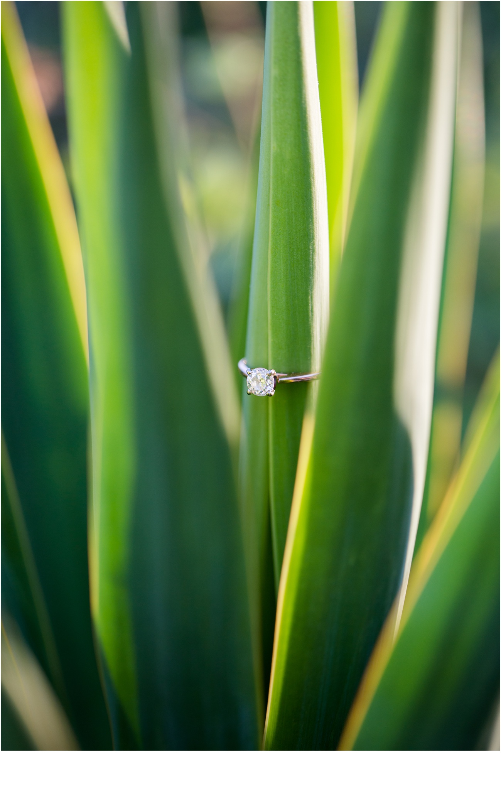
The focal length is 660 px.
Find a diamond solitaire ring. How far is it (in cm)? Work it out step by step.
Pixel: (269, 378)
Edges: (242, 374), (317, 377)
Apparent span = sqrt((317 - 242)^2 + (377 - 374)^2) = 75 px
Actual span: about 1.8 cm
Depth = focal length * actual span / apparent span = 660 * 1.8 / 75 = 15.8 cm
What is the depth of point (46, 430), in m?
0.18
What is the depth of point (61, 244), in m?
0.18
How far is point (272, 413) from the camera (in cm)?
16.9
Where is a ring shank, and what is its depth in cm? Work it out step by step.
Pixel: (280, 375)
Edges: (238, 367), (317, 377)
Apparent span = sqrt((317 - 238)^2 + (377 - 367)^2) = 80 px
Actual span: about 2.0 cm
Depth = focal length * actual span / apparent span = 660 * 2.0 / 80 = 16.5 cm
